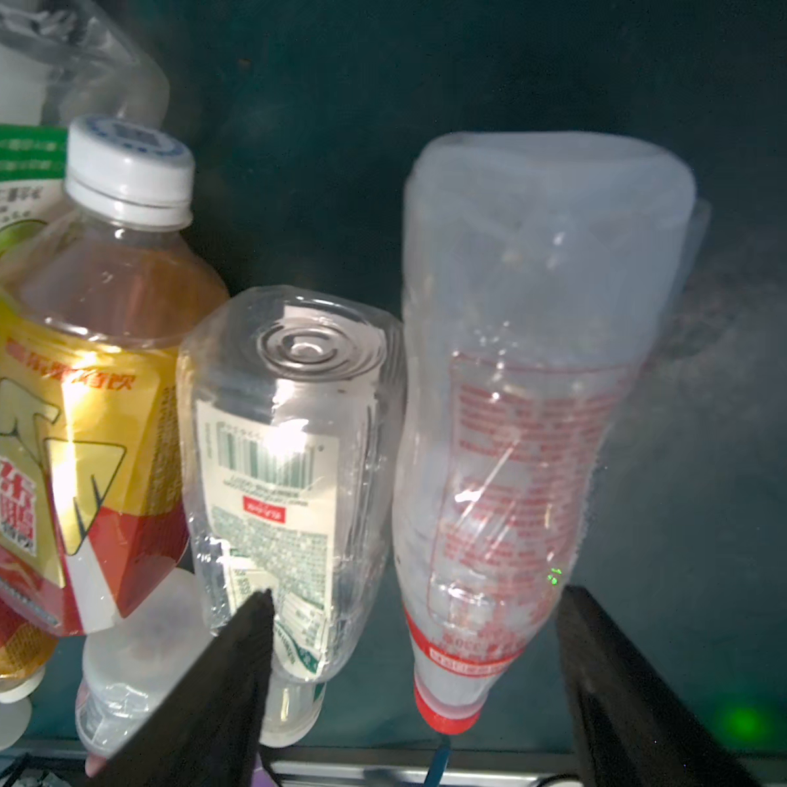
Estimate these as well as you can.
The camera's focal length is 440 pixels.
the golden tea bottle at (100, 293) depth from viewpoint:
123 millimeters
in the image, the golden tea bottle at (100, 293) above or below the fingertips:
above
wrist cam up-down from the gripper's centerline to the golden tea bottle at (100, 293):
48 millimeters up
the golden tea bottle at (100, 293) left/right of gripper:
left
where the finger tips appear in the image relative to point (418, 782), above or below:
above
